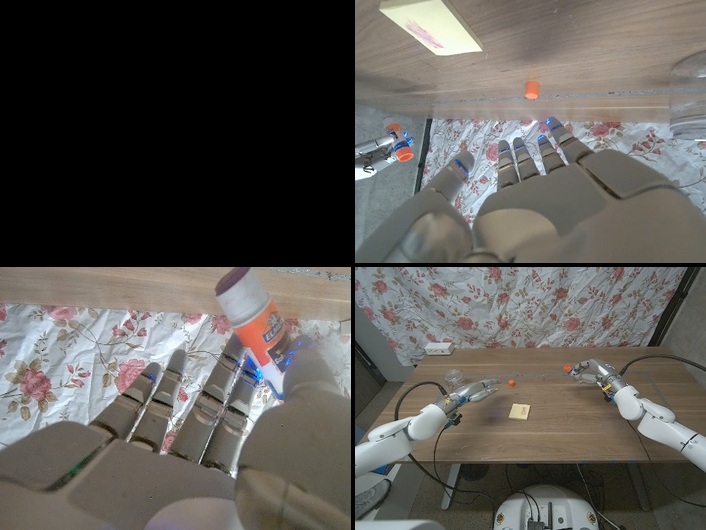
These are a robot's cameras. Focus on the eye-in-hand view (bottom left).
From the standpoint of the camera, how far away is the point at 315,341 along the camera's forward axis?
0.663m

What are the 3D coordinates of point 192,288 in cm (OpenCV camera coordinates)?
(3.2, -18.2, 39.6)

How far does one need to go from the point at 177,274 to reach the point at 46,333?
30.9 centimetres

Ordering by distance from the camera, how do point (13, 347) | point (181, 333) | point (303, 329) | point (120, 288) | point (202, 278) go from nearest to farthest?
point (202, 278) < point (120, 288) < point (13, 347) < point (181, 333) < point (303, 329)

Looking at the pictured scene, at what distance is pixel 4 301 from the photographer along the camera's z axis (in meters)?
0.443

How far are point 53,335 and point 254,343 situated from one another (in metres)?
0.482

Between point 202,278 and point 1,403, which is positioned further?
point 1,403

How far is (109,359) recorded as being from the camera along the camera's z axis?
51.9cm

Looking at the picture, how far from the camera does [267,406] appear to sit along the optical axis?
607 millimetres

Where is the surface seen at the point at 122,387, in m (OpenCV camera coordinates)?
(-0.118, -0.023, 0.529)

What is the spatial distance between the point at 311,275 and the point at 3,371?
59.0 cm

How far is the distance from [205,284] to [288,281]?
0.146 meters

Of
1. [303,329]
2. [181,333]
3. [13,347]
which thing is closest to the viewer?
[13,347]

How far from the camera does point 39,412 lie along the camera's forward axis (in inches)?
19.57

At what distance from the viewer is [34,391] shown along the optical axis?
0.492 meters

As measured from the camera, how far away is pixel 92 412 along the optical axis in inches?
20.47

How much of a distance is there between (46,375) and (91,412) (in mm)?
109

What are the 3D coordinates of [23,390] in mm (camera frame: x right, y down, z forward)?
(-304, -14, 488)

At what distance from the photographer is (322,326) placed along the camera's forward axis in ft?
2.200

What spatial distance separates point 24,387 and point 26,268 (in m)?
0.244

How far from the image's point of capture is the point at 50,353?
0.494 m

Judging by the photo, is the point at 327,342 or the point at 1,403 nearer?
the point at 1,403

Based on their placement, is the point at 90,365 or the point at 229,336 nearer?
the point at 90,365
